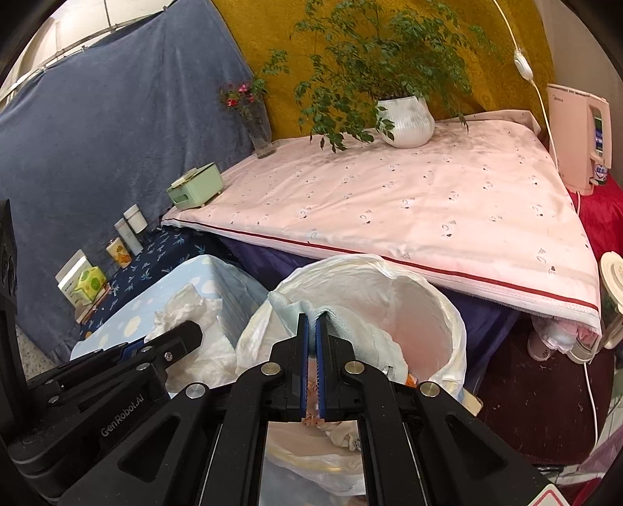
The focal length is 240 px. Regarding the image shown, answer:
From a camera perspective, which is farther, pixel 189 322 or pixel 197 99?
pixel 197 99

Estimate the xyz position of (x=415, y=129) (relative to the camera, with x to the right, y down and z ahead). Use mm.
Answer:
(251, -326, 490)

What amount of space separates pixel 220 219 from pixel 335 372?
0.560 meters

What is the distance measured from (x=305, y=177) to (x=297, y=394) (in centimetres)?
58.7

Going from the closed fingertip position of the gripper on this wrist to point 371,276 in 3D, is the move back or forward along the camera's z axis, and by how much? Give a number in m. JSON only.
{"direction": "forward", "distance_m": 0.175}

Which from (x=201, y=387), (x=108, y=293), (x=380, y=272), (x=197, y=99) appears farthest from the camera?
(x=197, y=99)

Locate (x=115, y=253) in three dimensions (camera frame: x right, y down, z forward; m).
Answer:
(-0.895, -0.036, 0.821)

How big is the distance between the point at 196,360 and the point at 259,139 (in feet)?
3.726

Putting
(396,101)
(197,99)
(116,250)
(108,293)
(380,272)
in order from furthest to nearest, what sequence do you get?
(197,99) > (116,250) > (108,293) > (396,101) > (380,272)

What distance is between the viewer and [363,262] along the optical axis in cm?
30.0

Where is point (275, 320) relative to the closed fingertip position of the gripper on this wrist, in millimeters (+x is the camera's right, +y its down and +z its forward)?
(-49, 37, 168)

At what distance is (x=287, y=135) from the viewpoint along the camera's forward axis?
1.137 m

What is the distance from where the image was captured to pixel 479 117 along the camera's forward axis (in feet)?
1.711

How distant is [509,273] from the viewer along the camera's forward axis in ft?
0.614

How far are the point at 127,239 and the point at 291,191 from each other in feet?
2.905

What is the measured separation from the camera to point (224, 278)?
0.535 metres

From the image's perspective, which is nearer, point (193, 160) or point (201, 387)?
point (201, 387)

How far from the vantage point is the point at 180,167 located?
1.001m

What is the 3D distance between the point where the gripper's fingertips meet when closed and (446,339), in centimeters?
16.0

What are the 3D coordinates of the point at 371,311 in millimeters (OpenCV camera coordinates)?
(85, 73, 345)

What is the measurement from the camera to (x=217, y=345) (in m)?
0.146

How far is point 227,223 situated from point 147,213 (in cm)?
75.5

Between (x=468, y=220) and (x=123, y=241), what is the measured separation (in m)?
1.252

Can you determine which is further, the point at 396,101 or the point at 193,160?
the point at 193,160

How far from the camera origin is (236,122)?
1097 mm

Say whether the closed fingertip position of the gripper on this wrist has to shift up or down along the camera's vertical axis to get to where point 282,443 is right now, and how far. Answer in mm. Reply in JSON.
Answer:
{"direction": "down", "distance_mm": 125}

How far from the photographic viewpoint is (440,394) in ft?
0.202
